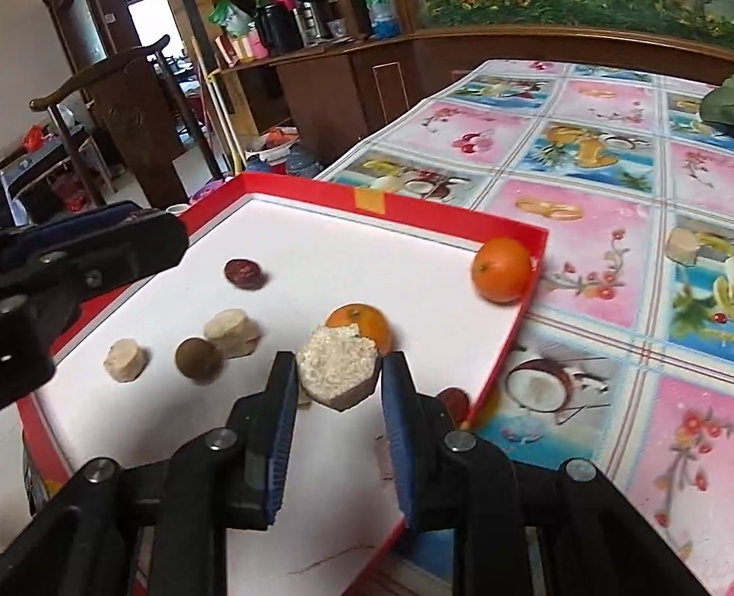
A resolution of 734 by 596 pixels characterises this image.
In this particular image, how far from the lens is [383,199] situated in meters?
0.262

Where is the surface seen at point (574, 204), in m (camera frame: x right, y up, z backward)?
(0.155, 0.065, -0.265)

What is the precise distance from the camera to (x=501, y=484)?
2.73 inches

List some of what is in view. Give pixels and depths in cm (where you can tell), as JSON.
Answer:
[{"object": "small dark red fruit", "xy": [243, 273], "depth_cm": 24.3}, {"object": "desk", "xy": [683, 422]}, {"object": "brown ball", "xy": [199, 360], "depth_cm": 19.5}, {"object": "orange", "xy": [502, 270], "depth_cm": 19.2}]

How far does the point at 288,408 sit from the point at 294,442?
0.083 m

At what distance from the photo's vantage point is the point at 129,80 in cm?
85.3

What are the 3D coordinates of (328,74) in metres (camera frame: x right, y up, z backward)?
(-0.137, 0.849, -1.366)

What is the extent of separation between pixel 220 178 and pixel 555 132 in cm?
104.8

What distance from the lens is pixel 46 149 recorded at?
8.120 feet

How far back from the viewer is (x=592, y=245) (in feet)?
0.760

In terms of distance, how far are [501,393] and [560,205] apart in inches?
6.49

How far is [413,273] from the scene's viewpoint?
0.783 ft

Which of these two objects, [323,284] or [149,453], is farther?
[323,284]

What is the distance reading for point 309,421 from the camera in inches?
7.01

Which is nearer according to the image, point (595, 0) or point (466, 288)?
point (466, 288)

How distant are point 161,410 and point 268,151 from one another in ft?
5.600

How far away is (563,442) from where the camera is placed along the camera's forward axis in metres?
0.150

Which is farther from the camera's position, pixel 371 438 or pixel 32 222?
pixel 32 222
